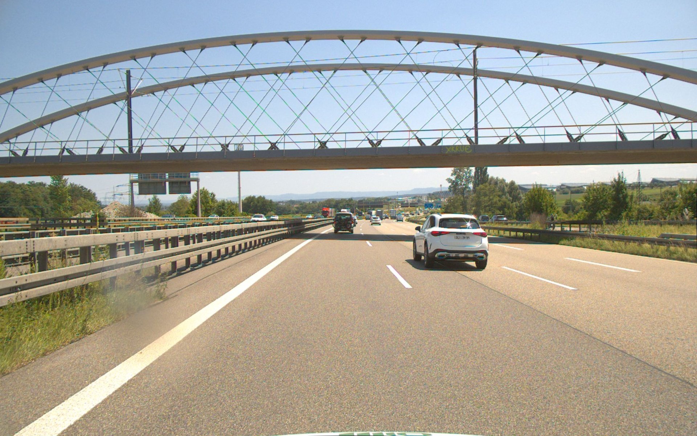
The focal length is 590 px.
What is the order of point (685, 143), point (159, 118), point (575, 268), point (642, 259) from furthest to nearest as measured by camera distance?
point (159, 118) → point (685, 143) → point (642, 259) → point (575, 268)

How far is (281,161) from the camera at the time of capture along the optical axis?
1717 inches

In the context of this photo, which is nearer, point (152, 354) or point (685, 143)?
point (152, 354)

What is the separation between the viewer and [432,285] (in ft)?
43.7

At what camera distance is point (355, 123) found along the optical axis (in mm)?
42124

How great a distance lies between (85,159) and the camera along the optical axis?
148 feet

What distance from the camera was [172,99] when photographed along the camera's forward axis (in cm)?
4488

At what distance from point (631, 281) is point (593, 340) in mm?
8168

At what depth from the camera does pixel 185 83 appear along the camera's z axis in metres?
54.3

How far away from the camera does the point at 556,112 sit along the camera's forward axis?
131 ft

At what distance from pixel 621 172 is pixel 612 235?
4693cm

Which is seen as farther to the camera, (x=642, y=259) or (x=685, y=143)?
(x=685, y=143)

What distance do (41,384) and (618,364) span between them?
570 cm

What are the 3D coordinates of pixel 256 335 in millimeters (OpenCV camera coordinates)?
(-1251, 1464, 7472)

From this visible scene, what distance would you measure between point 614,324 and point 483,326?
204cm

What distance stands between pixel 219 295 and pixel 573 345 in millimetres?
6728

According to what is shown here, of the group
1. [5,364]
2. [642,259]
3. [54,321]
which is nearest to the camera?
[5,364]

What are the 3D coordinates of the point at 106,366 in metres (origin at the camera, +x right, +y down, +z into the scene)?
(-2.50, 1.47, 5.92)

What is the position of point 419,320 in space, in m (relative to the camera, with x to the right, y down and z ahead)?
(0.97, 1.50, 8.76)

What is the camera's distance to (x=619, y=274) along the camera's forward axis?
16.6 metres

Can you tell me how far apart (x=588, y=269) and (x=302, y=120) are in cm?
2831

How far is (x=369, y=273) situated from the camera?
51.1 feet

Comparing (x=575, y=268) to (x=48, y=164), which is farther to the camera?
(x=48, y=164)
